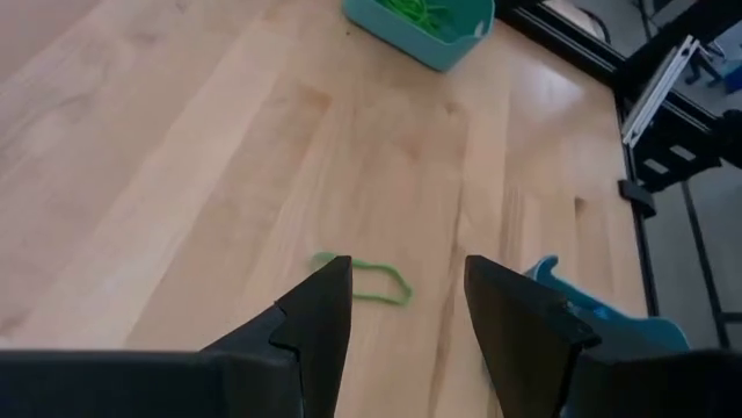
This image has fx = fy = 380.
Operator: The distance from the gripper fingertips to the teal basket at pixel (x=438, y=51) is what?
Options: 333 mm | 482 mm
Robot: 333 mm
